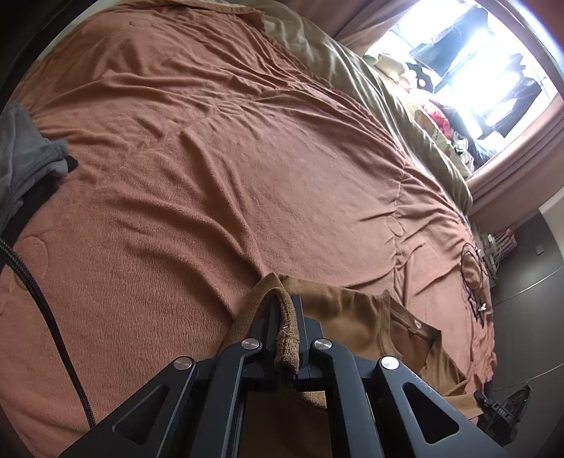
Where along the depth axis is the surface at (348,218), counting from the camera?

~33.0 centimeters.

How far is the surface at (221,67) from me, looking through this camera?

~34.6 centimeters.

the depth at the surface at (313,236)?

~27.2 centimeters.

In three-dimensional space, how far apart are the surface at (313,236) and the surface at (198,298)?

~16.1 centimeters.

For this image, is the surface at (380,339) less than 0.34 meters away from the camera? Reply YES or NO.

YES.

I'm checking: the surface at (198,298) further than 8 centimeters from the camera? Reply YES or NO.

YES.

